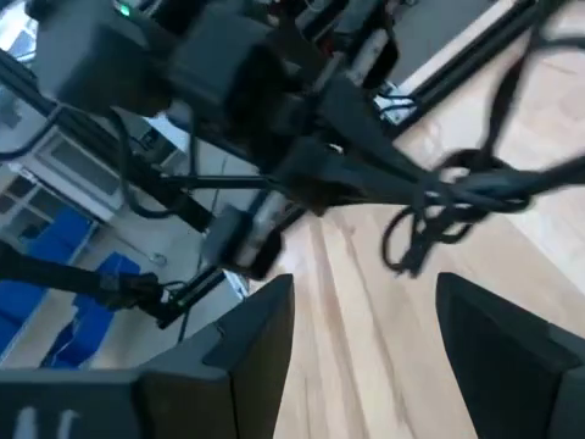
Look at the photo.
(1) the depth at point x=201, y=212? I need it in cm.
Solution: 73.2 cm
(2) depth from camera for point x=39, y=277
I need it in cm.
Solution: 75.4 cm
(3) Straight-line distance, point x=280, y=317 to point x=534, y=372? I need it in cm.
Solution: 4.9 cm
